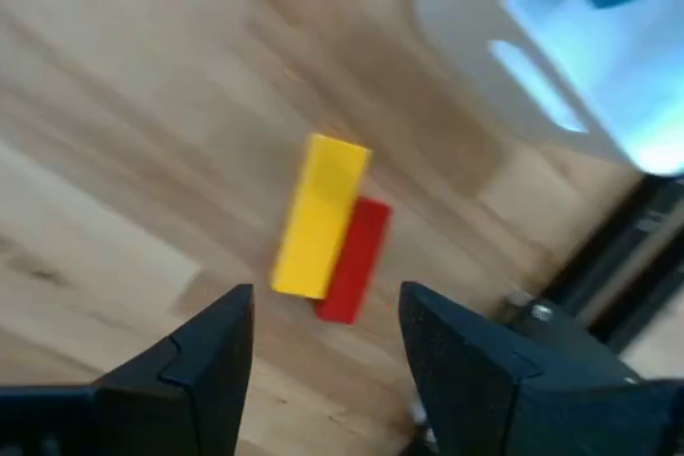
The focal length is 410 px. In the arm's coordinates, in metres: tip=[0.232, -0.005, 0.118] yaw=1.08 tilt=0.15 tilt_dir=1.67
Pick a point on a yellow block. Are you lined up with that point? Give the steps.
Yellow block: at (321, 215)
Where the gripper would land: (282, 198)
Error right in the picture: about 0.020 m
Error up in the picture: about -0.008 m
Picture right, in the arm's axes = (cos(yaw), sin(yaw)) = (cos(1.08), sin(1.08)) = (0.471, 0.882)
Picture up, in the arm's axes = (-sin(yaw), cos(yaw)) = (-0.882, 0.471)
Move = error right * picture right + error up * picture up = 0.020 * (0.471, 0.882) + (-0.008) * (-0.882, 0.471) = (0.016, 0.014) m
Goal = tip + move = (0.232, -0.005) + (0.016, 0.014) = (0.248, 0.009) m
Distance to move = sqrt(0.016^2 + 0.014^2) = 0.021 m
Lined up (within 0.02 m)? 0.021 >= 0.02, so no
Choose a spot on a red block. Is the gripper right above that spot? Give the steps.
Red block: at (354, 261)
Where the gripper would land: (282, 198)
Error right in the picture: about 0.039 m
Error up in the picture: about -0.036 m
Picture right, in the arm's axes = (cos(yaw), sin(yaw)) = (cos(1.08), sin(1.08)) = (0.471, 0.882)
Picture up, in the arm's axes = (-sin(yaw), cos(yaw)) = (-0.882, 0.471)
Move = error right * picture right + error up * picture up = 0.039 * (0.471, 0.882) + (-0.036) * (-0.882, 0.471) = (0.050, 0.017) m
Goal = tip + move = (0.232, -0.005) + (0.050, 0.017) = (0.282, 0.012) m
Distance to move = sqrt(0.050^2 + 0.017^2) = 0.053 m
Lined up (within 0.02 m)? 0.053 >= 0.02, so no
